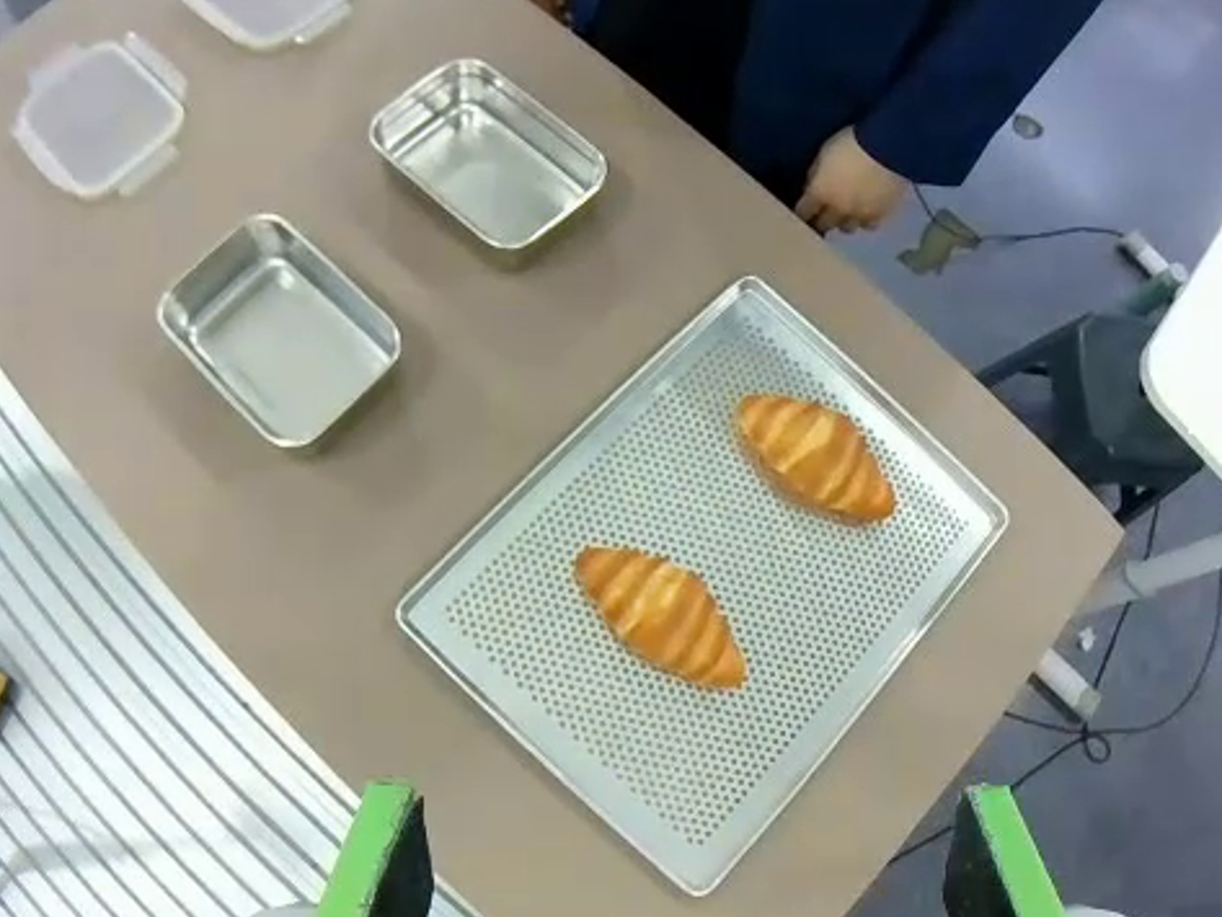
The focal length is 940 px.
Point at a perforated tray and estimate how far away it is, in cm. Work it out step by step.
Position in the image: (688, 768)
Edge pixels: (566, 440), (856, 712)
Size in pixels = √((856 - 566)² + (712 - 440)²) = 398 px
Actual size ≈ 30.7 cm
Distance = focal length · actual size / size in pixels = 940 · 30.7 / 398 = 72.5 cm
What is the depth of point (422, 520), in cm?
68.3
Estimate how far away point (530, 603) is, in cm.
68.2
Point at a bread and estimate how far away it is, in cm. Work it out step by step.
Position in the image: (654, 605)
Edge pixels: (576, 563), (742, 658)
Size in pixels = √((742 - 576)² + (658 - 563)²) = 191 px
Actual size ≈ 13.8 cm
Distance = focal length · actual size / size in pixels = 940 · 13.8 / 191 = 67.9 cm
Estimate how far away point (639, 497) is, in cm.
71.6
